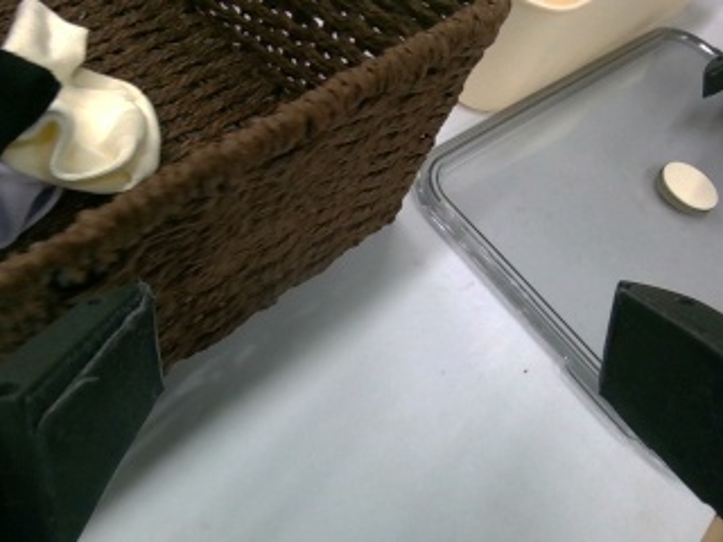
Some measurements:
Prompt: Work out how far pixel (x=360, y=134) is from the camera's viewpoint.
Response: around 5.7 inches

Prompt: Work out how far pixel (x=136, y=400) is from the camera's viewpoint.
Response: around 3.2 inches

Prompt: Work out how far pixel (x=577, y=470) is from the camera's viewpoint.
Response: around 8.3 inches

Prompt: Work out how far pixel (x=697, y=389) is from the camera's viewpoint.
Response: around 2.9 inches

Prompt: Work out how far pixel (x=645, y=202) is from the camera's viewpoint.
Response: around 11.7 inches

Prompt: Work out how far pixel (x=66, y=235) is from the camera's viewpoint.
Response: around 3.6 inches

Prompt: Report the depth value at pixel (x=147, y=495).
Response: around 6.7 inches

